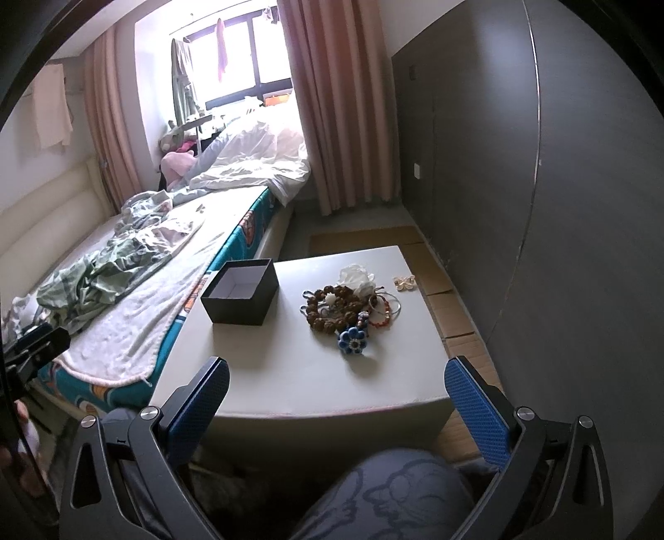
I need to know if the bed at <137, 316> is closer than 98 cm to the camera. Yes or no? yes
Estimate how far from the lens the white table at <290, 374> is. approx. 32.4 cm
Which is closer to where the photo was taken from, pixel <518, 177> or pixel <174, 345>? pixel <174, 345>
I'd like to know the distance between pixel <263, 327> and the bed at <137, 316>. approx. 34.7 cm
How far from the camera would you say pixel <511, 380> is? approx. 61.3 cm
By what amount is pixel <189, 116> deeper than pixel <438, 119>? approx. 69.1 cm
